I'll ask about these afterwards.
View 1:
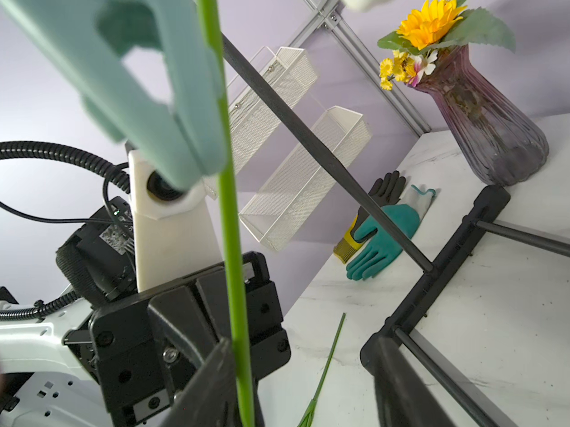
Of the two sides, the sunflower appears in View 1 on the right.
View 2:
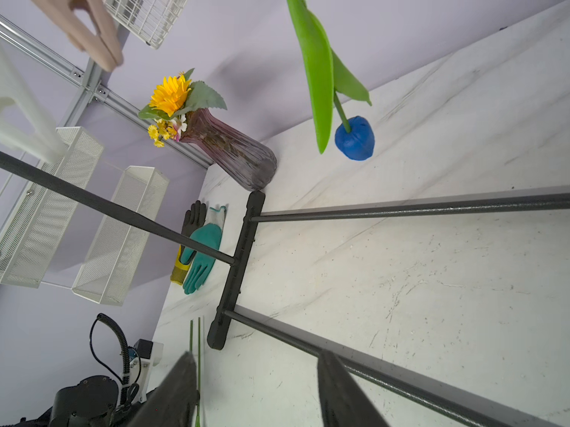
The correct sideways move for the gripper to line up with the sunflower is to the left.
